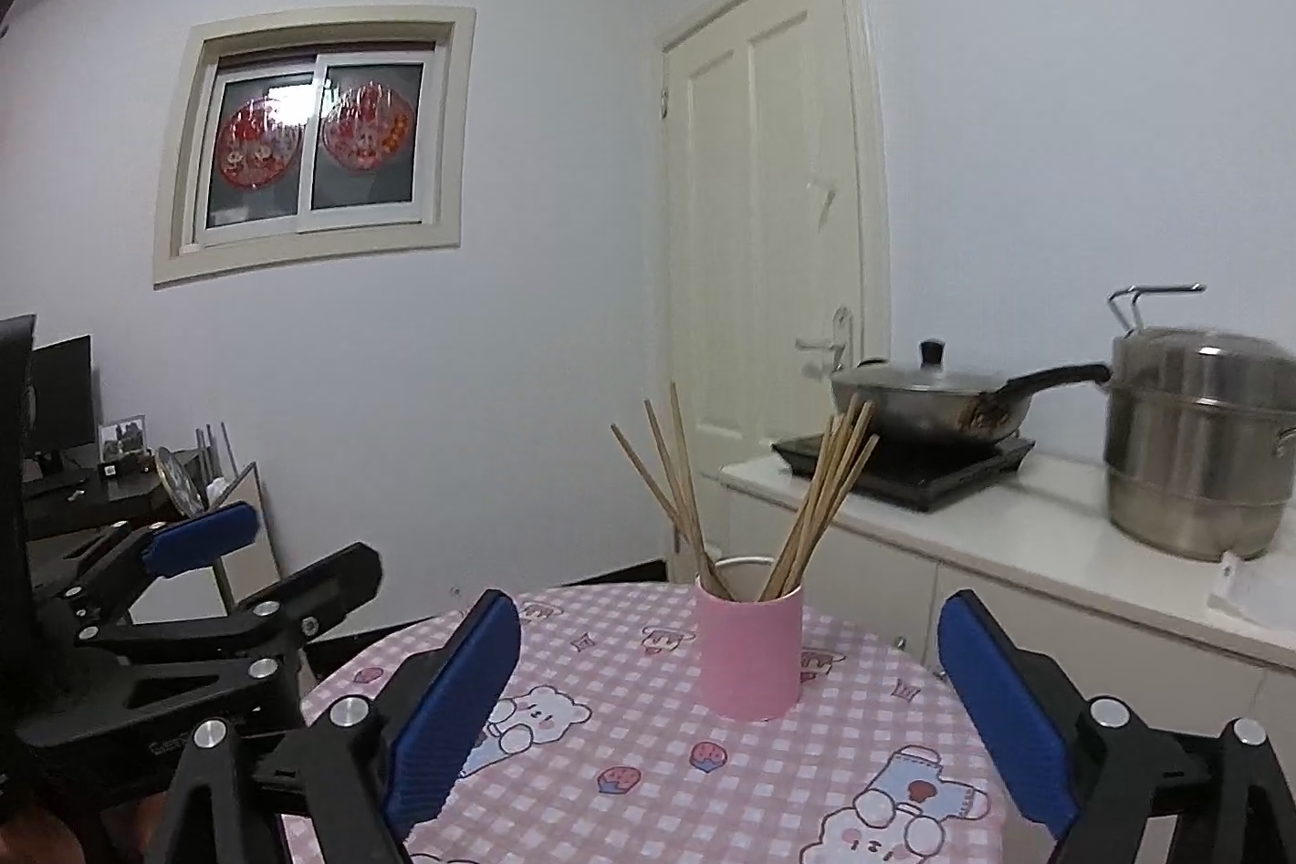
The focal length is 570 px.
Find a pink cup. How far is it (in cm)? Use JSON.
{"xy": [747, 644], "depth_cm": 38.2}
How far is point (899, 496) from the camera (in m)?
0.676
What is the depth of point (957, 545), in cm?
55.3
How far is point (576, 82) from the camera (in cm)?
160.8
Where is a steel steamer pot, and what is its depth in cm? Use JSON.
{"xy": [1209, 430], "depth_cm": 42.4}
